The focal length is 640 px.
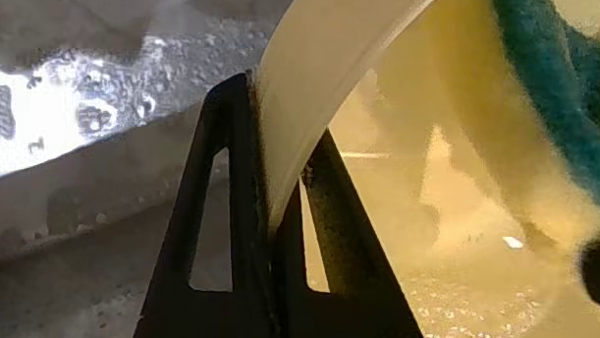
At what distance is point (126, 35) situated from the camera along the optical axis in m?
0.414

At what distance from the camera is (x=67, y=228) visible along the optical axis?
411 millimetres

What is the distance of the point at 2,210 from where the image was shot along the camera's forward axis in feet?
1.303

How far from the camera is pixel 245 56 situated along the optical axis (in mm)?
441

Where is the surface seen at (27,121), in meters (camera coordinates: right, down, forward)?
(-0.180, -0.031, 0.397)

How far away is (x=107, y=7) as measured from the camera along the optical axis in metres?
0.408

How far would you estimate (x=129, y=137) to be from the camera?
0.420 m

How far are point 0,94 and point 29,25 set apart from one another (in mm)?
50

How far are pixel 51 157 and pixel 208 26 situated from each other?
0.139m

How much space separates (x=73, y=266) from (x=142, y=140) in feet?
0.322

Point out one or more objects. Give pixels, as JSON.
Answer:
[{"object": "sponge", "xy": [581, 99]}]

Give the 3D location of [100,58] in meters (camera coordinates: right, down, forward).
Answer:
(-0.133, -0.074, 0.409)

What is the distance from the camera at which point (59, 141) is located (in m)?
0.406

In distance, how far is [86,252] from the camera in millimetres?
386
